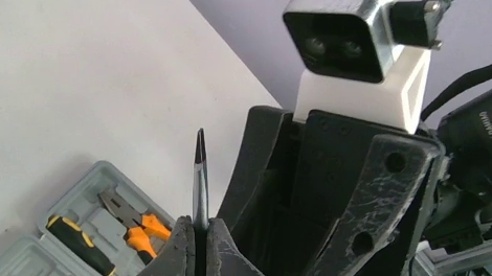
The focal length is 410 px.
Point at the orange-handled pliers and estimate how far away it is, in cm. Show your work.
Pixel: (143, 226)
Edge pixels: (102, 191), (149, 239)
Apparent size = √((149 − 102)² + (239 − 191)²) = 67 px
Actual size ≈ 7.7 cm
Distance from the camera = focal length × actual size ÷ apparent size = 410 × 7.7 ÷ 67 = 47.1 cm
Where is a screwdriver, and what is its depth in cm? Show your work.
Pixel: (66, 231)
Edge pixels: (50, 217), (114, 272)
Apparent size = √((114 − 50)² + (272 − 217)²) = 84 px
Actual size ≈ 8.7 cm
Distance from the camera = focal length × actual size ÷ apparent size = 410 × 8.7 ÷ 84 = 42.5 cm
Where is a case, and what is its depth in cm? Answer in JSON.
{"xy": [34, 268], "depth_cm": 40.1}
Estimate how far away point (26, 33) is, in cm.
53.6
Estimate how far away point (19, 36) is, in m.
0.529
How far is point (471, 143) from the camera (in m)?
0.207
